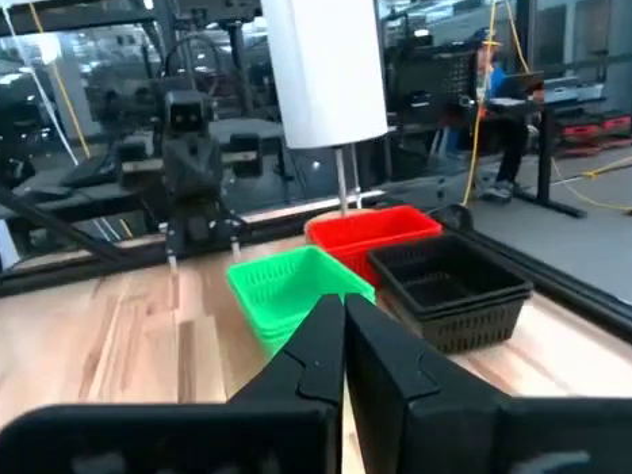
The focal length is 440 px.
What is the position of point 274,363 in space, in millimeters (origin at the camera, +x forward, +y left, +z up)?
(68, 7, -20)

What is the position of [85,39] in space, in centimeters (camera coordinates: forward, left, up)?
(324.3, 175.9, 150.4)

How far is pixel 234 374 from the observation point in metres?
0.43

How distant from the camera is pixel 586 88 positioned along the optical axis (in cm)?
289.6

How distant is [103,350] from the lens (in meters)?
0.50

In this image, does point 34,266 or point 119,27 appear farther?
point 119,27

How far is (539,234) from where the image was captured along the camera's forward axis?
283.2 cm

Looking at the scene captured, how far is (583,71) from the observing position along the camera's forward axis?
4.30 metres

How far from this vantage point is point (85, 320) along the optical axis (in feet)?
1.89

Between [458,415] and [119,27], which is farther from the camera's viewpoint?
[119,27]

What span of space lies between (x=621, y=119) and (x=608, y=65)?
561 millimetres

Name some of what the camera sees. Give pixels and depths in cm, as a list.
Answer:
- baskets (288, 293): 52.7 cm

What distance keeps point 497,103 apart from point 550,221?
91.2 centimetres

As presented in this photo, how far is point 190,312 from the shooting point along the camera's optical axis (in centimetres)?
56.3

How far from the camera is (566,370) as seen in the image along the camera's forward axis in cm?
38.4

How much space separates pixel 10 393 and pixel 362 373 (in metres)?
0.50

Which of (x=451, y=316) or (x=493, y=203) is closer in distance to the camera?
(x=451, y=316)

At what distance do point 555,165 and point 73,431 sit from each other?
469.3 centimetres
